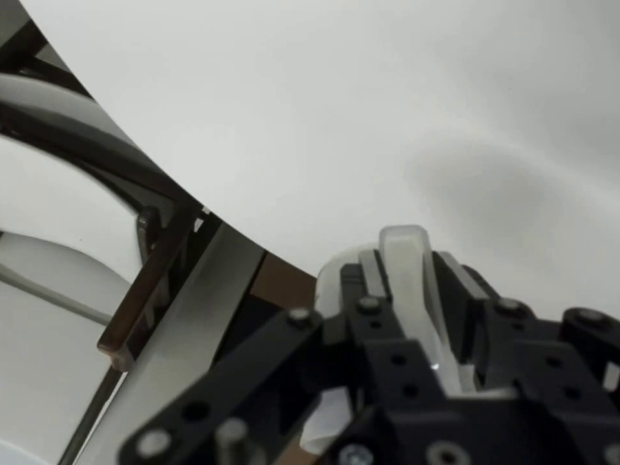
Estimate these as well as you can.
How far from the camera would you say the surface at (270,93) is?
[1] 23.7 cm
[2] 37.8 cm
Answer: 2
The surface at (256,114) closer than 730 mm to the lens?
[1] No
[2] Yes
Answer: 2
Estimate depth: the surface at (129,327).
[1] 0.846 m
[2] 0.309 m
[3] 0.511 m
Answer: 1
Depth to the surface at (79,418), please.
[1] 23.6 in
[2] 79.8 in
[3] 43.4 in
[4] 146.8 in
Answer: 3
